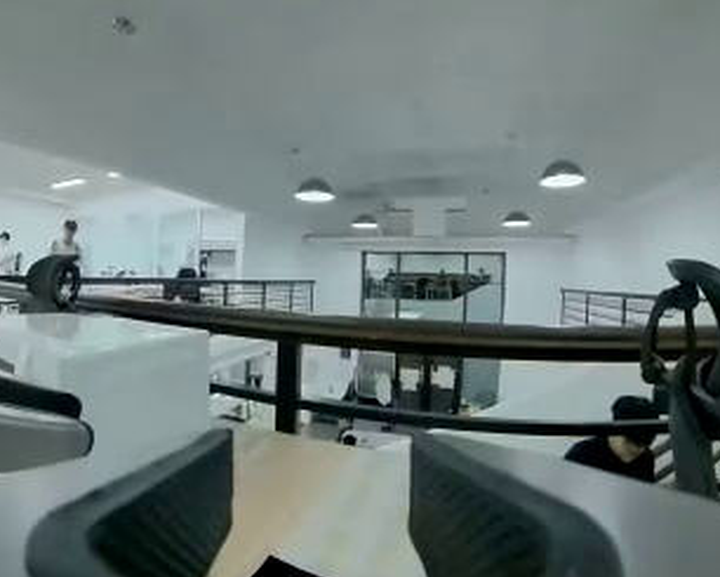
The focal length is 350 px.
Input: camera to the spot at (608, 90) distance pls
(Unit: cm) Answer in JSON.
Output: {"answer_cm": 318.8}
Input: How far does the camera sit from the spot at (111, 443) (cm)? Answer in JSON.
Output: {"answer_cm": 40.7}
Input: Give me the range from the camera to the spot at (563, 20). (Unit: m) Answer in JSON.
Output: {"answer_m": 2.414}
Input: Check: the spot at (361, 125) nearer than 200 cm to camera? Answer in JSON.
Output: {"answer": false}
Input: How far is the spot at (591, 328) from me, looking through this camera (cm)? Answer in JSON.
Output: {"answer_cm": 75.0}
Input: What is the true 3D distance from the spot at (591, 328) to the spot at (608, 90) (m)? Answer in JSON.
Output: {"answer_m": 3.957}
